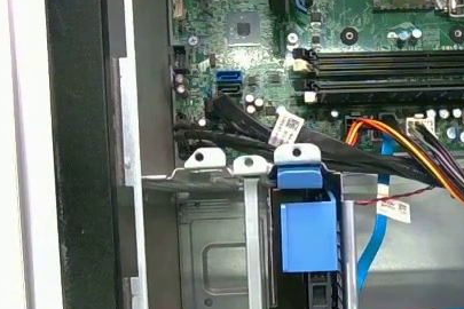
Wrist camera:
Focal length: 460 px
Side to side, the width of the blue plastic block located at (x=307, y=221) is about 0.8 in.
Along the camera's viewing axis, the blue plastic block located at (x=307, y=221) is 6.7 in out.
